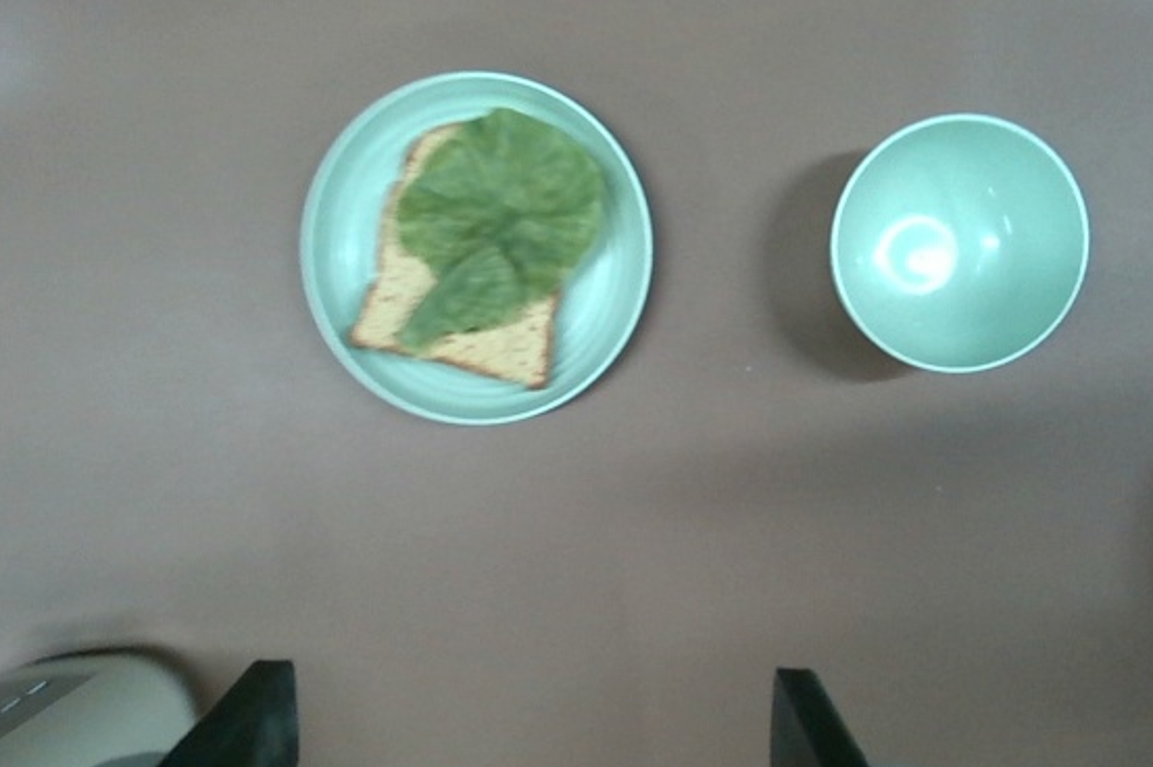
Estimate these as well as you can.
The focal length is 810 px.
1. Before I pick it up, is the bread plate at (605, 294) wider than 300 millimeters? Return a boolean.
False
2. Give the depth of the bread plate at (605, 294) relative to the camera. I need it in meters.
0.470 meters.
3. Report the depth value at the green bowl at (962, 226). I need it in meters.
0.458 meters.
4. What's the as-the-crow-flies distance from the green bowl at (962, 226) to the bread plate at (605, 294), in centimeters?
20.7 centimeters.
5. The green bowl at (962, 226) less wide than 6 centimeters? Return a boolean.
False
